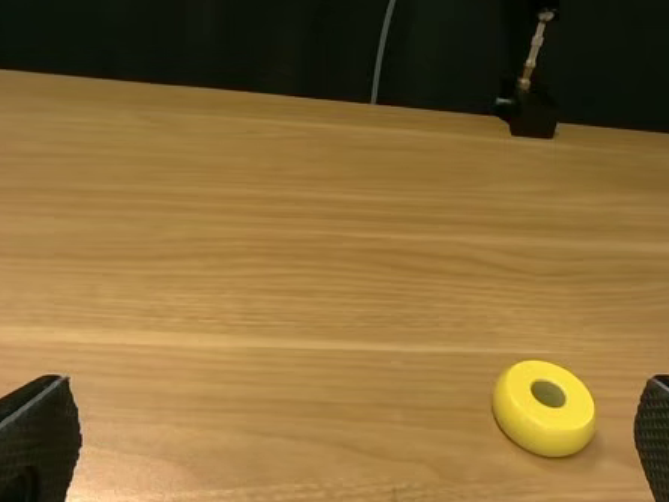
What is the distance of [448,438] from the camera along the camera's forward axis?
0.280 m

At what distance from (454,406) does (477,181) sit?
250mm

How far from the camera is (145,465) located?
25.1 centimetres

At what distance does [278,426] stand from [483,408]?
0.102 m

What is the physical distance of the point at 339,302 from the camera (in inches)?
13.73

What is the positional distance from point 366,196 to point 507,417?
21.9 cm

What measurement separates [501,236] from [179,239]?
0.747ft

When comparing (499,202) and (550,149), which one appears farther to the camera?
(550,149)

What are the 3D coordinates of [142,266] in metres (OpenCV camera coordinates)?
(-0.114, 0.009, 0.352)

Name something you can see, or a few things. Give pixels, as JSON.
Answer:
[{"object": "yellow ring", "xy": [544, 409]}]

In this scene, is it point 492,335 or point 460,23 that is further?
point 460,23

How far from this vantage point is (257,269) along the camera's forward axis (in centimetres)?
36.4

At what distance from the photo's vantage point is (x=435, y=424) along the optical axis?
0.937ft

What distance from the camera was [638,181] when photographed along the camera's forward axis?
0.538 metres

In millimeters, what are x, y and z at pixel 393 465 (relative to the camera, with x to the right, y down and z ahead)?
(26, 94, 265)

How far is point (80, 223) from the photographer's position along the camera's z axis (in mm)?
378

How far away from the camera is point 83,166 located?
43.5 cm
